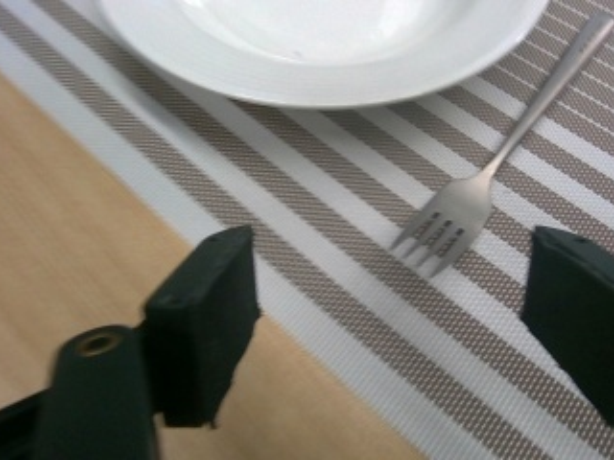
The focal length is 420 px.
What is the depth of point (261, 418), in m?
0.142
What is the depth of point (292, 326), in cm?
15.4
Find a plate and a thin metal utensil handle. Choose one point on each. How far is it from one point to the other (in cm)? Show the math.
Plate: pixel (386, 43), depth ≈ 20.5 cm
Thin metal utensil handle: pixel (590, 37), depth ≈ 20.9 cm
Difference in the image plane ≈ 10.3 cm
Depth difference = 20.9 − 20.5 = 0.4 cm
Total distance = √(difference in the image plane² + depth difference²) = √(10.3² + 0.4²) = 10.3 cm
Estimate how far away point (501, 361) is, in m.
0.151
